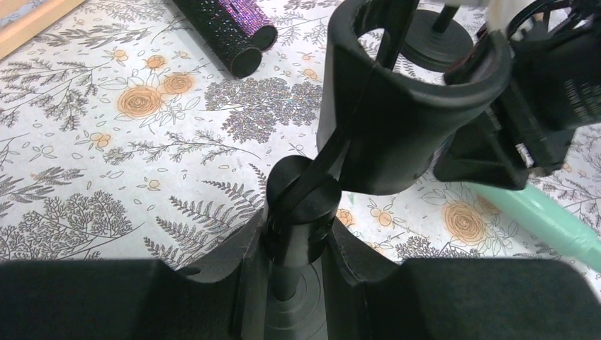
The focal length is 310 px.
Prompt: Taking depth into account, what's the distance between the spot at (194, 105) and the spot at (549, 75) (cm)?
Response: 27.8

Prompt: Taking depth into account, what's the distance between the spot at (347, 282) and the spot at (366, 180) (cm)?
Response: 3.6

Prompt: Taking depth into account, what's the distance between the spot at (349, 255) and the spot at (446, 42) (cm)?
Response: 39.3

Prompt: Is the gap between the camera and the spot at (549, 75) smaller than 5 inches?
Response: no

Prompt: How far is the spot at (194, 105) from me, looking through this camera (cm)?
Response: 29.9

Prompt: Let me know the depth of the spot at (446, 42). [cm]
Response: 38.5

